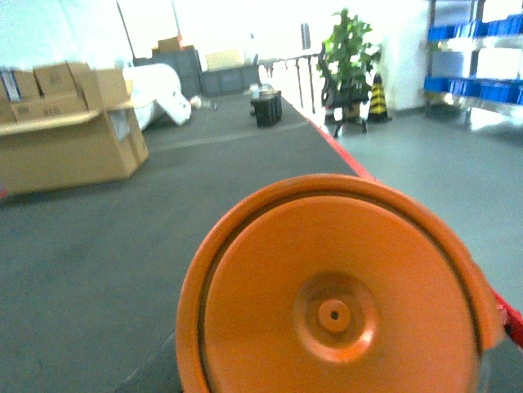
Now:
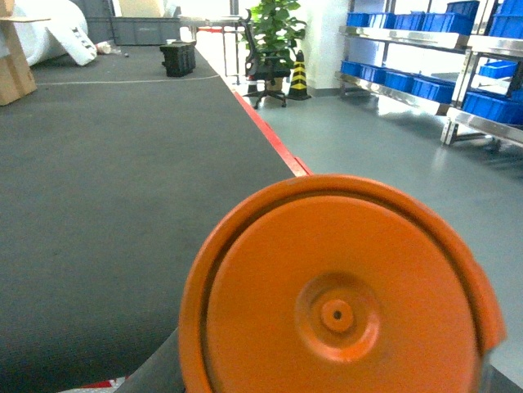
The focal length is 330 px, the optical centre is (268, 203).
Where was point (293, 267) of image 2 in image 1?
moved
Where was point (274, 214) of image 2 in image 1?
moved
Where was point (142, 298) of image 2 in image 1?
out of view
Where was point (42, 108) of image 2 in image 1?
[156, 177]
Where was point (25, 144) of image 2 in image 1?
[150, 221]
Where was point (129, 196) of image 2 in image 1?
hidden
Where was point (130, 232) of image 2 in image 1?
hidden
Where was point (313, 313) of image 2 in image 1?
moved
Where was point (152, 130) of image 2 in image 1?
hidden
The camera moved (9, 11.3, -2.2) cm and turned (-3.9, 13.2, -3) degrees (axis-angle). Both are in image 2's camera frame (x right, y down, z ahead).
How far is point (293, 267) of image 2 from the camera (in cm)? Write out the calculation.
In image 1: it moved, so can't triangulate
Depth by eye ≈ 7.5 cm
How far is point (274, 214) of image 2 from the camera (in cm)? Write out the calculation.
In image 1: it moved, so can't triangulate
Depth by eye ≈ 7.4 cm
